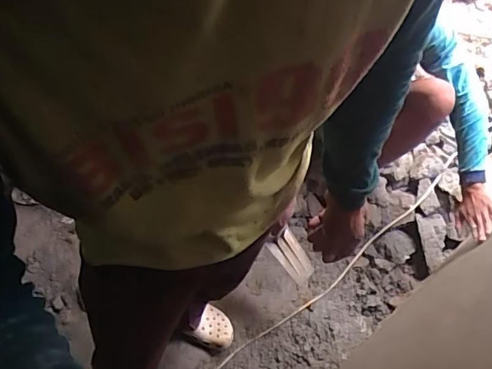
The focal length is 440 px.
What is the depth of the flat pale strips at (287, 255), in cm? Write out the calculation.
Edges: (272, 237), (308, 281)
Physical size ~ 16.8 cm
Size in the image = sqrt((308 - 272)**2 + (281 - 237)**2) = 57 px
Distance = focal length * physical size / size in the image = 440 * 16.8 / 57 = 129.7 cm
